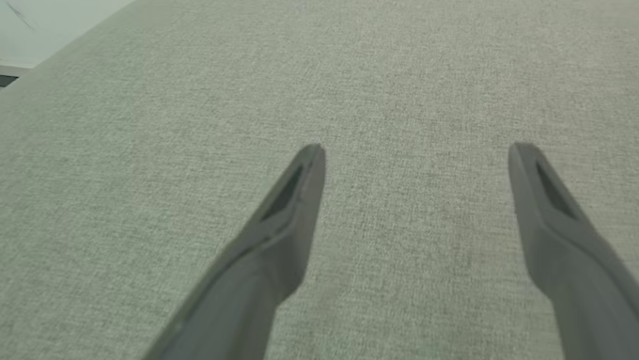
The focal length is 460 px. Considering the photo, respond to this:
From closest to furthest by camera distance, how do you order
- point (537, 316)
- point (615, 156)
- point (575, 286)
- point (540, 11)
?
point (575, 286) < point (537, 316) < point (615, 156) < point (540, 11)

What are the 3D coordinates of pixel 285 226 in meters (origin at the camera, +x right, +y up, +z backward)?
(-0.006, -0.008, -0.088)

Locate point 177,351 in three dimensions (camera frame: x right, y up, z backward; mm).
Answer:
(-19, -23, -69)

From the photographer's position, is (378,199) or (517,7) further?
(517,7)

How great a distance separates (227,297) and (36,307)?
16.3cm

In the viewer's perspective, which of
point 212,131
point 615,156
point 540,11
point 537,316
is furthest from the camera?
point 540,11

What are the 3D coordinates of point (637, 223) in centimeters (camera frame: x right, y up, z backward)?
(13.7, -2.0, -17.8)

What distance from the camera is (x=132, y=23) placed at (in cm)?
39.9

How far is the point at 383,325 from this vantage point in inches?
6.83

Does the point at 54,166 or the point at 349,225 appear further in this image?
the point at 54,166

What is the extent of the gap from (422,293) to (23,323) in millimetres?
154

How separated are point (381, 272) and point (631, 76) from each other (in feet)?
0.65

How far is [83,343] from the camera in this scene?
0.19 meters

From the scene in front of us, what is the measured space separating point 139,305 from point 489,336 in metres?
0.14

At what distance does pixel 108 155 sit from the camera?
0.26 m

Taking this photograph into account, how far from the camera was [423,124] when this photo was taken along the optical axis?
237 mm

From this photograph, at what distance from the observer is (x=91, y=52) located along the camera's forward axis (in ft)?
1.20

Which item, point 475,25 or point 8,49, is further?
point 8,49

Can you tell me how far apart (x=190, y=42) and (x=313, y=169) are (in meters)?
0.27

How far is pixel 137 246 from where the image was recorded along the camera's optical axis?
0.22 metres

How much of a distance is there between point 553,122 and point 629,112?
4.6cm

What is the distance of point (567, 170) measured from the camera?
0.660 ft

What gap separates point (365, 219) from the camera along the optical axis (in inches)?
8.02
